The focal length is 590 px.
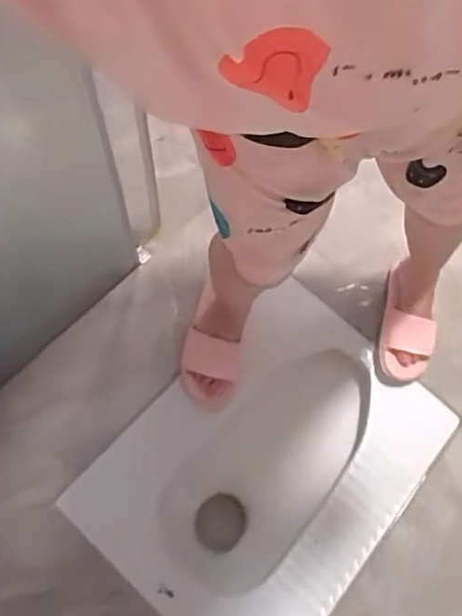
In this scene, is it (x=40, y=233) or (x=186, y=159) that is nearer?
(x=40, y=233)

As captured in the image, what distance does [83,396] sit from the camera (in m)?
1.06

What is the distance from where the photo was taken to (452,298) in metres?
1.16

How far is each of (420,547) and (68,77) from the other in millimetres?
980

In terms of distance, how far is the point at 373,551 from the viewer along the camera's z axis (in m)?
1.02

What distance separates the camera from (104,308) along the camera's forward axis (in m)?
1.14

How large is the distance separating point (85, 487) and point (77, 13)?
0.93 meters

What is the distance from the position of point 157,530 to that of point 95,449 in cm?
17.5

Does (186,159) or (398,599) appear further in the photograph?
(186,159)

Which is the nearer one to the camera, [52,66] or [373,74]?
[373,74]

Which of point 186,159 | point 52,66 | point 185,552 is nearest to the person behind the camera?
point 52,66

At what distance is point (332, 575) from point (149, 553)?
0.982 feet

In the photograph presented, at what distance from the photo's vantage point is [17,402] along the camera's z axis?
111.0 centimetres

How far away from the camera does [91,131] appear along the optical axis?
1036mm

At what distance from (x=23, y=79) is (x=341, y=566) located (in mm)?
940

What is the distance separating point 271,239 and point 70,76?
571 mm

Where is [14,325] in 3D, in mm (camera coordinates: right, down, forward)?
(-371, 19, 1087)

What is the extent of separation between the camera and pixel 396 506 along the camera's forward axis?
104.8 cm

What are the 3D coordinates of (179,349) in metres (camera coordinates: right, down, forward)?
(-0.090, 0.067, 1.119)

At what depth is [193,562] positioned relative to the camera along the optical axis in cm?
107.2

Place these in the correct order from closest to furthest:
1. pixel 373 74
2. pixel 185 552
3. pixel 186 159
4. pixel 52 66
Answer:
1. pixel 373 74
2. pixel 52 66
3. pixel 185 552
4. pixel 186 159

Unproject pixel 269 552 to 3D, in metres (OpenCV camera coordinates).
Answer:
(0.075, 0.422, 1.117)

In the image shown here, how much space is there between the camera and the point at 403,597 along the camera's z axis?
39.91 inches
